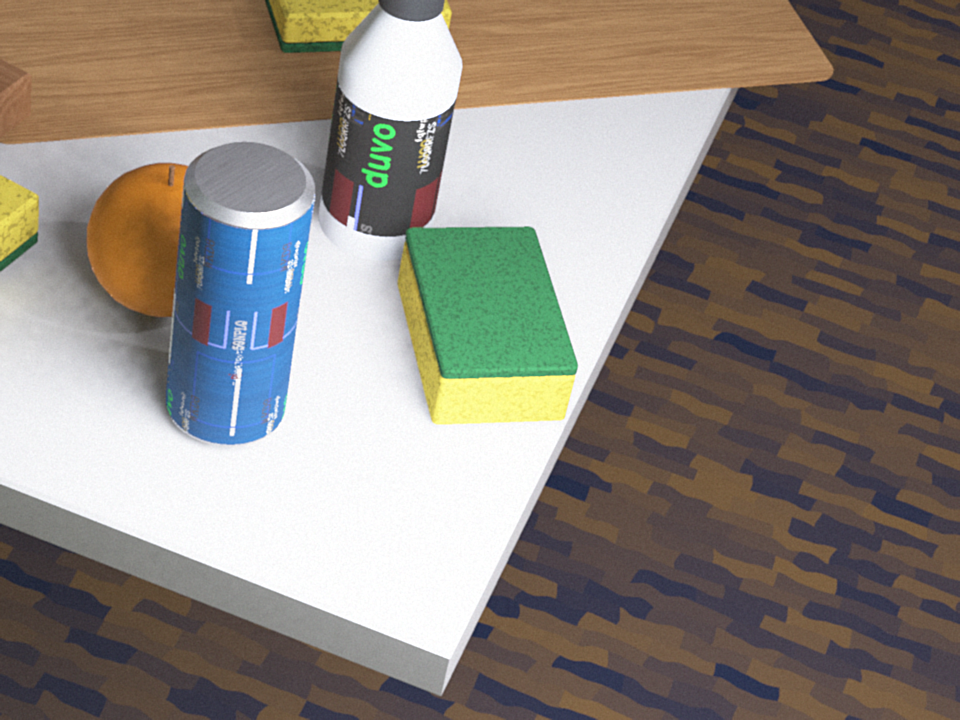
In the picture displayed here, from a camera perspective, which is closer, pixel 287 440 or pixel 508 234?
pixel 287 440

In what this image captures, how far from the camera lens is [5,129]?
3.627 feet

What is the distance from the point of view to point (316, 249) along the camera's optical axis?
3.560 ft

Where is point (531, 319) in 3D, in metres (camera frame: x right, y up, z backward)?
(0.023, 0.018, -1.019)

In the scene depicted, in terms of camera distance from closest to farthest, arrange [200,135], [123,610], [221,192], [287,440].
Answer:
1. [221,192]
2. [287,440]
3. [200,135]
4. [123,610]

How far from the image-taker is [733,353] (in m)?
2.084

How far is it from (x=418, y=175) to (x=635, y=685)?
819mm

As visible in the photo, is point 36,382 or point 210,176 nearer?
point 210,176

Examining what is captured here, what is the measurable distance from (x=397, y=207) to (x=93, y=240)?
0.147m

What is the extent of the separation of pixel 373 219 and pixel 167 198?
0.375 ft

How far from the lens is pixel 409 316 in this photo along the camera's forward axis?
3.441 ft

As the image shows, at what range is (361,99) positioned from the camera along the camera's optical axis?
1.026 meters

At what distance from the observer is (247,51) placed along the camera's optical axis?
118.8 centimetres

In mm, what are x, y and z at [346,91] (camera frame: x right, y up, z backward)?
(-61, 123, -1033)

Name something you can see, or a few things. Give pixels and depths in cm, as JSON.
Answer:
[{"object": "sponge", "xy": [486, 325], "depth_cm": 101.2}]

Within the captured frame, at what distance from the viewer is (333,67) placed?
1.190 metres

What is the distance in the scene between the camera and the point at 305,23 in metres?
1.180

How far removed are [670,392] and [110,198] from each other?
1.088 meters
